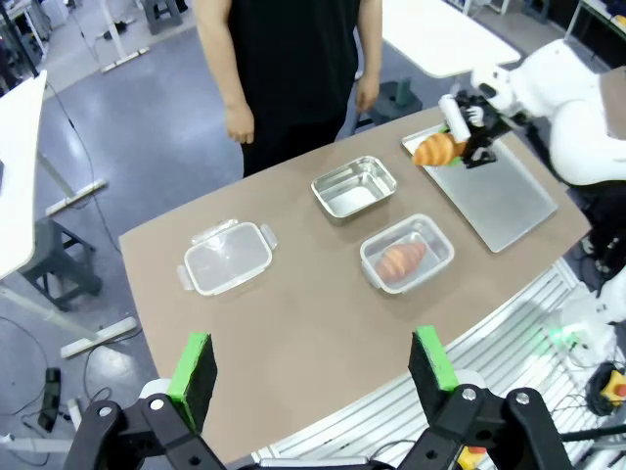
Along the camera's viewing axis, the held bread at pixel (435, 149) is 0.623 meters out.
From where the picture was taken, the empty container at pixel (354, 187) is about 0.887 meters away.
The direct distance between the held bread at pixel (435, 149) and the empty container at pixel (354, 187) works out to 0.294 meters.
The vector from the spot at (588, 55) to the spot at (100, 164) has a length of 5.346 meters.
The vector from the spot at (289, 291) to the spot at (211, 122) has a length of 1.866 meters.
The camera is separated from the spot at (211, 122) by 2.256 meters.
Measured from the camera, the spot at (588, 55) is 3.042 meters away.
